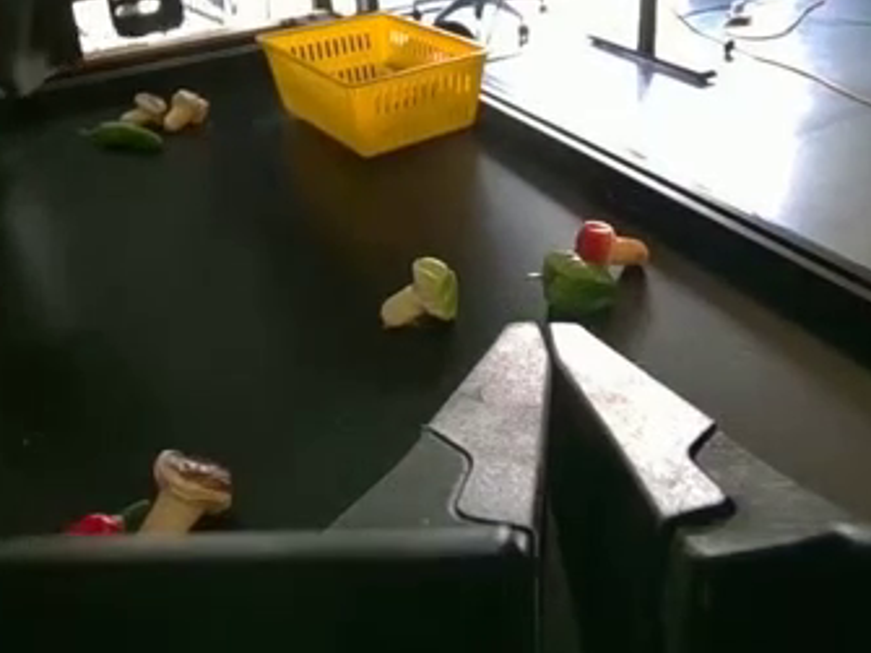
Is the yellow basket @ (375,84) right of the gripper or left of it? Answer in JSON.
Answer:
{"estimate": "left"}
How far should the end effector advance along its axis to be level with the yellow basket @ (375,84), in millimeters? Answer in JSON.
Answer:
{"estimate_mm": 434}
